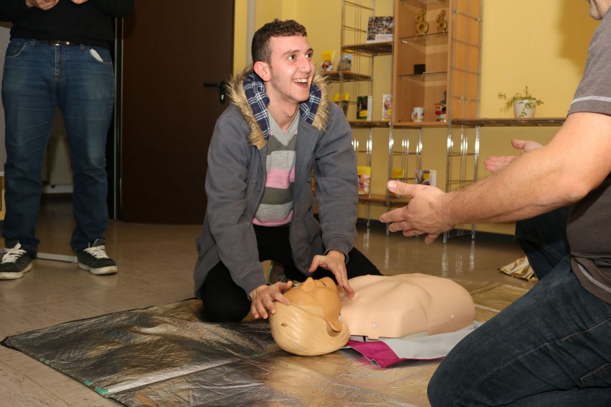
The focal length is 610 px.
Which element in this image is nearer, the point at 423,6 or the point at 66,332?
the point at 66,332

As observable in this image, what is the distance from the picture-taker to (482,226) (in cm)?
486

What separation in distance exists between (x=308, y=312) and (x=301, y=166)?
0.63m

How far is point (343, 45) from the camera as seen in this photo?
524cm

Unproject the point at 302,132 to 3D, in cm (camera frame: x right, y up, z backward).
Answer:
(-1, 26, -227)

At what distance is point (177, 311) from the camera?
7.82ft

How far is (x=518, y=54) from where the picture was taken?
4.59m

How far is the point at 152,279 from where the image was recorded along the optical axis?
301 cm

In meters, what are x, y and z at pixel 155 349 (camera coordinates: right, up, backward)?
(-0.47, -0.46, -1.92)

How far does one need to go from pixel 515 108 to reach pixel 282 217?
266cm

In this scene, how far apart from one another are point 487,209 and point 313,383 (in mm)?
818

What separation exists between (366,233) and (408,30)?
5.56 feet

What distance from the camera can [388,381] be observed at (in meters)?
1.72

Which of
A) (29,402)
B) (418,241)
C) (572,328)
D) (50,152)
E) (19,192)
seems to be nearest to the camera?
(572,328)

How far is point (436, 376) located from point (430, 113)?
13.4 ft

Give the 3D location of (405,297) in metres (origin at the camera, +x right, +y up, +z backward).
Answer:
(0.33, -0.31, -1.99)

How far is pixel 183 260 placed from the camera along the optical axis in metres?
3.54

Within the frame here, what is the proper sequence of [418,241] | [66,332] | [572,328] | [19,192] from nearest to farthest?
[572,328]
[66,332]
[19,192]
[418,241]

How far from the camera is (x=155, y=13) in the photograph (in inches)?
196

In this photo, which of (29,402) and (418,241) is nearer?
(29,402)

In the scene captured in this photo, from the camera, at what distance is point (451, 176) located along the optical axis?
16.3 ft

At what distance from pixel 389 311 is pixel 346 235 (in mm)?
357

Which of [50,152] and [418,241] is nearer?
[418,241]
